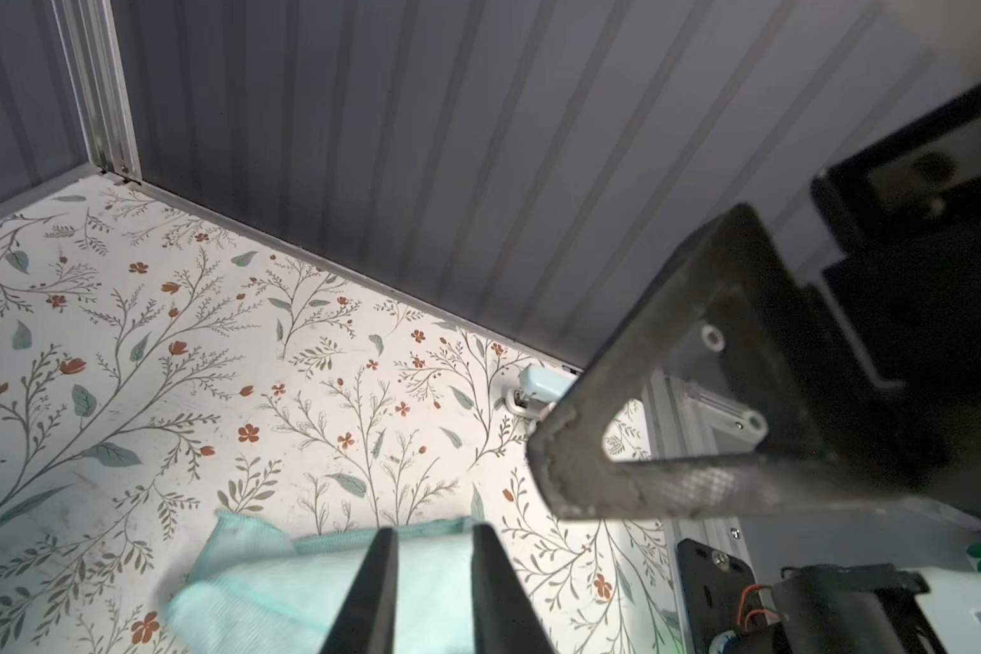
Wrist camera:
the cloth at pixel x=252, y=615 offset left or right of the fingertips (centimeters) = left 11
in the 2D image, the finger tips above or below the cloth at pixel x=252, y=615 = above
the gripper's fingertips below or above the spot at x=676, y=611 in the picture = above
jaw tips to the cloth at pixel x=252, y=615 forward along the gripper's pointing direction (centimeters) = 9
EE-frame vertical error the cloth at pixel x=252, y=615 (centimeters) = down 18
